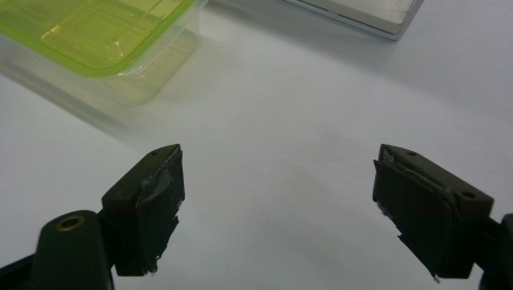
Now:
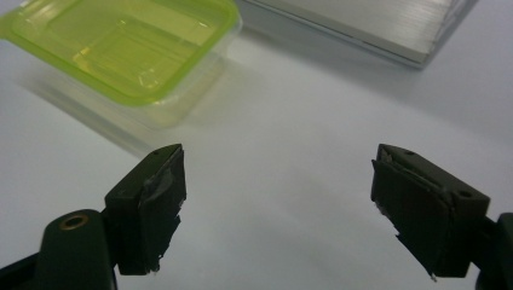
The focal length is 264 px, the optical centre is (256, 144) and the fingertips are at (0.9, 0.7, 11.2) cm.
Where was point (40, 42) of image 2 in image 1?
[8, 21]
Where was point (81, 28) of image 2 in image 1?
[49, 4]
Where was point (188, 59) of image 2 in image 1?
[152, 31]
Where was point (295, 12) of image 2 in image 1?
out of view
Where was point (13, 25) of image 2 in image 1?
out of view
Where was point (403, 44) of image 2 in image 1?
[376, 14]
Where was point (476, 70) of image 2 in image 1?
[449, 40]
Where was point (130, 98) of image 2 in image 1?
[93, 70]
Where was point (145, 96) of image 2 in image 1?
[109, 67]
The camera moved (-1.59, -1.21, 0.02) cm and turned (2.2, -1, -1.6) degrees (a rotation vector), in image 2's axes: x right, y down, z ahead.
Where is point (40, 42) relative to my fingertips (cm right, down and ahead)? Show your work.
Match in image 1: (8, 21)
Lens distortion: small, but there's too little parallax to triangulate reliably
Estimated depth ≈ 19.3 cm
Right of the camera = (x − centre x) × depth / focal length = (40 − 256) × 19.3 / 264 = -15.8 cm
Down from the camera = (y − centre y) × depth / focal length = (42 − 144) × 19.3 / 264 = -7.5 cm
Offset = (right, down, depth) − fingertips = (-15.8, -7.5, 19.3) − (0.9, 0.7, 11.2) = (-16.7, -8.2, 8.1) cm
Between the fingers? no
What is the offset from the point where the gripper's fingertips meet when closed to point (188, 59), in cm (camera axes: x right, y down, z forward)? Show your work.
Match in image 1: (152, 31)
Lens distortion: small
Corrected for the turn = (152, 31) rotated by (-2.2, 1, 1.6) degrees = (162, 41)
Parallax in x = 162 − 188 = -26 px
Pixels from centre = 162 − 256 = -94 px
Depth = (focal length × move right − pixels from centre × move ahead) / parallax = (264 × (-1.59) − (-94) × 0.02) / (-26) = (-419.76 − (-1.88)) / (-26) = -417.88 / (-26) = 16.1 cm
Right of the camera = (x − centre x) × depth / focal length = (188 − 256) × 16.1 / 264 = -4.1 cm
Down from the camera = (y − centre y) × depth / focal length = (59 − 144) × 16.1 / 264 = -5.2 cm
Offset = (right, down, depth) − fingertips = (-4.1, -5.2, 16.1) − (0.9, 0.7, 11.2) = (-5.0, -5.9, 4.9) cm
Between the fingers? no
